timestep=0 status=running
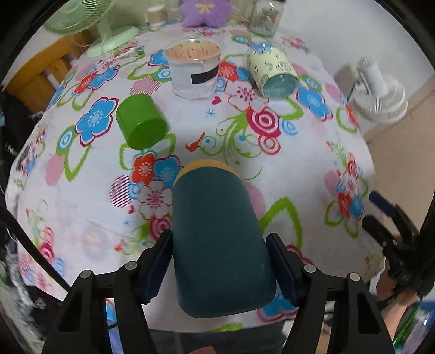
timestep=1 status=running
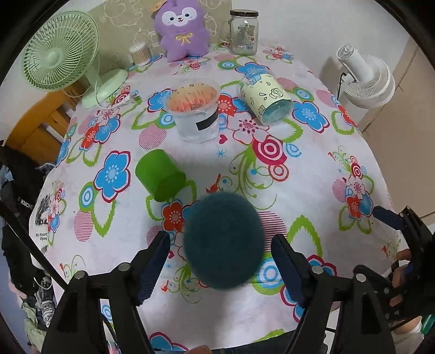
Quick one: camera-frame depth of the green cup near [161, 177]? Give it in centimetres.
It's about 18.1 centimetres away.
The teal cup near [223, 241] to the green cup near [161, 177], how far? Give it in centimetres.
My estimate is 12.1 centimetres.
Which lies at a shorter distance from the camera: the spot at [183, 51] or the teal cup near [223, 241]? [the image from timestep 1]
Pretty sure it's the teal cup near [223, 241].
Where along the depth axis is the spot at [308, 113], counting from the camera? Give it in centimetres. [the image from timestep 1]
The camera is 26.3 centimetres from the spot at [308, 113].
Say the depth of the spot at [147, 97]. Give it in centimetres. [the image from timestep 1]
The depth is 30.5 centimetres.
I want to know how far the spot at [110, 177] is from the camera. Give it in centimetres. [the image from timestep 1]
Close to 24.1 centimetres.
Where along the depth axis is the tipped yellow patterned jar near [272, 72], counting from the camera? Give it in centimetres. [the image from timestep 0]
17.0 centimetres, roughly.
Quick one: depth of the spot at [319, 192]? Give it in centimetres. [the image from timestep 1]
About 21.1 centimetres.
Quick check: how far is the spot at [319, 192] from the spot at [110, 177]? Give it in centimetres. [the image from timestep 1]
Somewhere around 33.1 centimetres.
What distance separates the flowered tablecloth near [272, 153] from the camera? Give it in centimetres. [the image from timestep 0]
I'd estimate 19.8 centimetres.
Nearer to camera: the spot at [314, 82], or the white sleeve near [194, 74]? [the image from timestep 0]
The white sleeve near [194, 74] is closer.
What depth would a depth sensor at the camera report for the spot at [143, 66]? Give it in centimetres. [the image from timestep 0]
22.8 centimetres or so.
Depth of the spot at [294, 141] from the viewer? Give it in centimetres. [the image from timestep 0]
About 20.7 centimetres.
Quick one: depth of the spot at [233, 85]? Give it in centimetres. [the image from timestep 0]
It's about 22.4 centimetres away.
